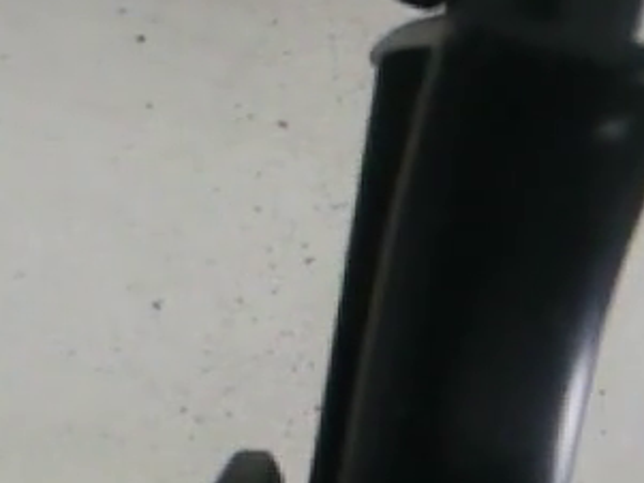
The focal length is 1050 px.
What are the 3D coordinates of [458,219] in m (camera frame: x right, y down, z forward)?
(0.010, -0.002, 0.079)

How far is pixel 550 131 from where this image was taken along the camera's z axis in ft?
0.249

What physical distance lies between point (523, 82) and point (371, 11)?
0.072 metres

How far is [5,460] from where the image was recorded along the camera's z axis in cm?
16.1

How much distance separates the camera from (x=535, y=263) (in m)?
0.078

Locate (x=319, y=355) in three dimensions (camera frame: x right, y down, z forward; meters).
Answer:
(0.000, 0.017, 0.158)

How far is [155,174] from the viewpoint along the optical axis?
0.150 m

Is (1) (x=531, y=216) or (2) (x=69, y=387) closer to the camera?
(1) (x=531, y=216)

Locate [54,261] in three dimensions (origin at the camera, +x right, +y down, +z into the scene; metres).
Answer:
(-0.038, 0.003, 0.153)

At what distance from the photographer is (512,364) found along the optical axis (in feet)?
0.260

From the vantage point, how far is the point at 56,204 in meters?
0.151

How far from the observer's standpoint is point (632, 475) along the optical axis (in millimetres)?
164

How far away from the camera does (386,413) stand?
0.272ft

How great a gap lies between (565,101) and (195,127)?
81 millimetres

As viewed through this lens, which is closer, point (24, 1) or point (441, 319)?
point (441, 319)

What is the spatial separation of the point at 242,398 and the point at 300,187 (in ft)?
0.111

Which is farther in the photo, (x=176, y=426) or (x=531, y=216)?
(x=176, y=426)

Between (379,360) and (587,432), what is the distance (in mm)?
89

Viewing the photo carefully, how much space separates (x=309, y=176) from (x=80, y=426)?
51 millimetres

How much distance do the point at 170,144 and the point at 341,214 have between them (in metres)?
0.026

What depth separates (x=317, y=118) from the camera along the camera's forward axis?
0.148 metres
